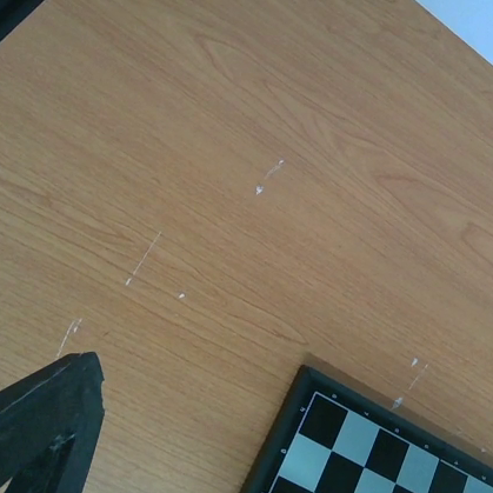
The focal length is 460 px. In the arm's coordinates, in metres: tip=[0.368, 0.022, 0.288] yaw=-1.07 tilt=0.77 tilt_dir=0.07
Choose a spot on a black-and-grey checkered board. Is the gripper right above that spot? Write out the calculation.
Black-and-grey checkered board: pixel (341, 454)
Spot straight below the gripper: (176, 347)
Gap right in the image ~ 0.128 m
Gap up in the image ~ -0.081 m
Image right, in the arm's axes = (cos(yaw), sin(yaw)) = (cos(-1.07), sin(-1.07)) = (0.480, -0.877)
Image up, in the arm's axes = (-sin(yaw), cos(yaw)) = (0.877, 0.480)
Move = gap right * image right + gap up * image up = 0.128 * (0.480, -0.877) + (-0.081) * (0.877, 0.480) = (-0.010, -0.151) m
New position = tip + move = (0.368, 0.022) + (-0.010, -0.151) = (0.358, -0.129) m
Distance to move = sqrt((-0.010)**2 + (-0.151)**2) = 0.151 m
Lined up (within 0.02 m)? 0.151 >= 0.02, so no
